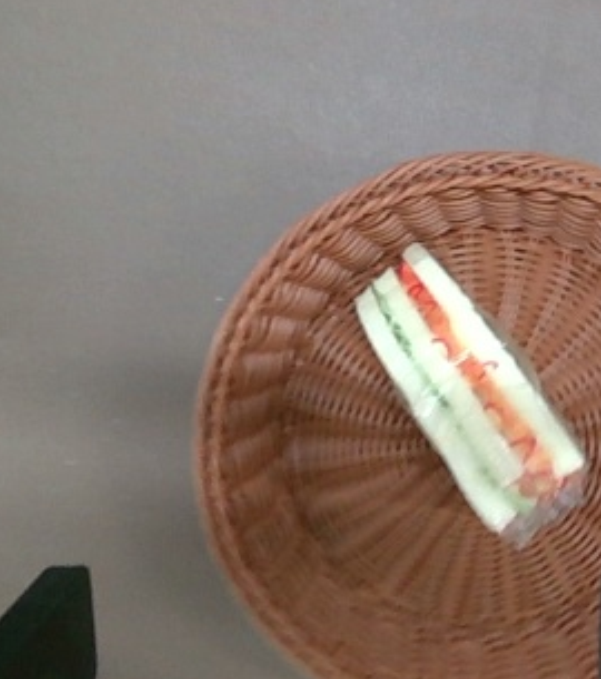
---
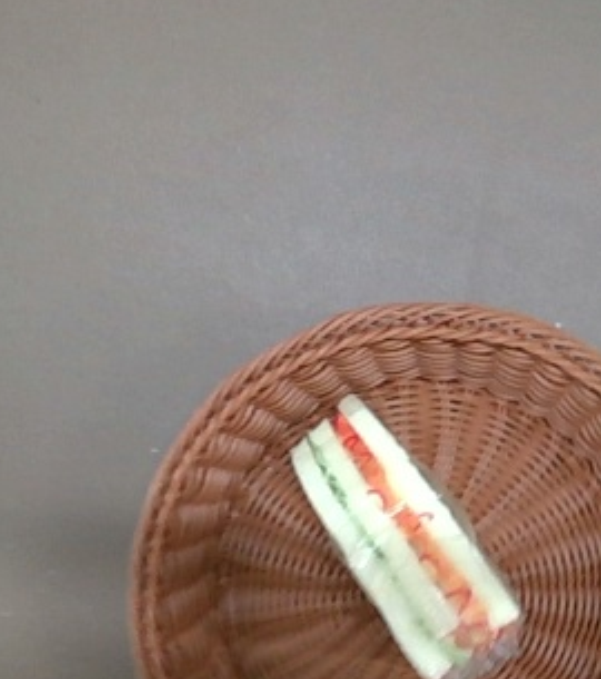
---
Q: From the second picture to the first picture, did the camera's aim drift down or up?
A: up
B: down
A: B
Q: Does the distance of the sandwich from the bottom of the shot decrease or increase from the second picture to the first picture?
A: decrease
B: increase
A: B
